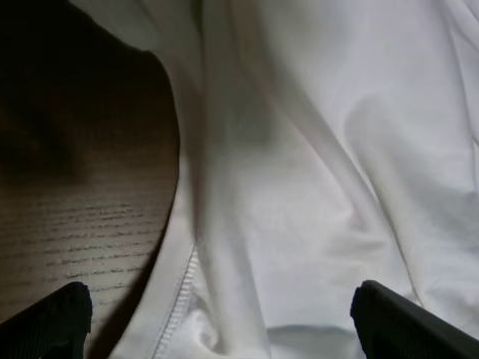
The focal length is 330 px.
> Figure out the distance from the fingertips to the white cloth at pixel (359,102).
About 12.7 cm
